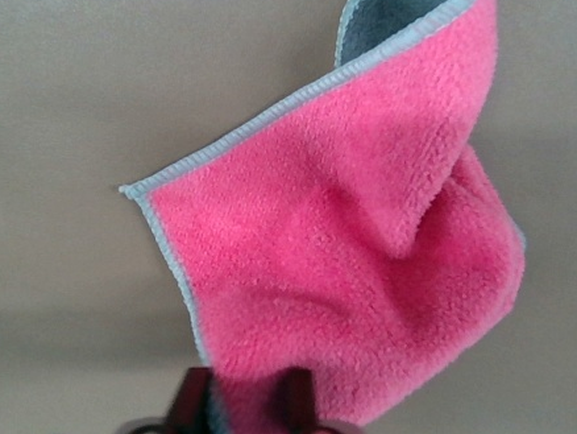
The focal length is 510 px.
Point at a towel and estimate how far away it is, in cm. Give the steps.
Pixel: (340, 242)
Edges: (276, 105), (494, 323)
Span in the image = sqrt((494 - 276)^2 + (323 - 105)^2) = 308 px
Real span ≈ 11.0 cm
Distance from the camera = focal length * real span / span in the image = 510 * 11.0 / 308 = 18.2 cm
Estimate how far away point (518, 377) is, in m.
0.259
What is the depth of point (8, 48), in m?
0.186
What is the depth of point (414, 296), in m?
0.174
